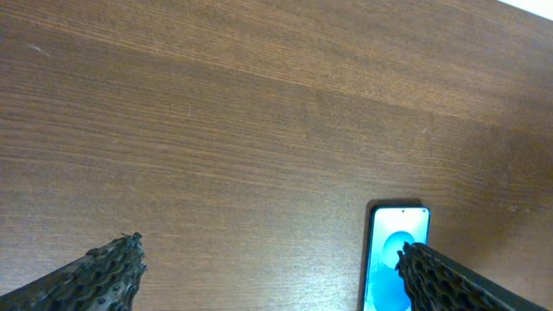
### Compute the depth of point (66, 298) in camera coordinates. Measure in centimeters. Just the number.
6

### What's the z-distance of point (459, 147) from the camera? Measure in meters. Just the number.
0.34

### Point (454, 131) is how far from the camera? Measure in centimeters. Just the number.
34

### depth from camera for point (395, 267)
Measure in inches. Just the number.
13

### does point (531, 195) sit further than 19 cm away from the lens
yes

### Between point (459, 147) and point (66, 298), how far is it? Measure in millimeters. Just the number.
389

